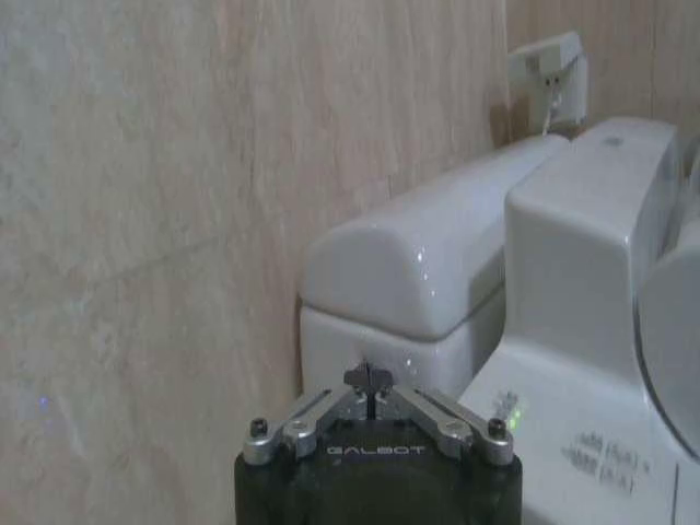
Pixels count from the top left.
Prompt: At what distance from the camera does the tank at column 421, row 264 appear? A rough figure will do. Spell it out.
Response: Two hundred sixty-five millimetres.

Prompt: Along the viewing direction, how far away is point column 22, row 306? A rough figure will do. Spell it out.
Response: Two hundred eighteen millimetres.

Prompt: Give the depth of point column 373, row 190 relative to the camera. A rough figure will do. Spell it out.
Response: Four hundred sixty-six millimetres.

Prompt: What is the direct line distance between point column 654, row 68 and the tank at column 421, row 264? A rough figure will do. Spell it out.
Response: Six hundred eighty-two millimetres.

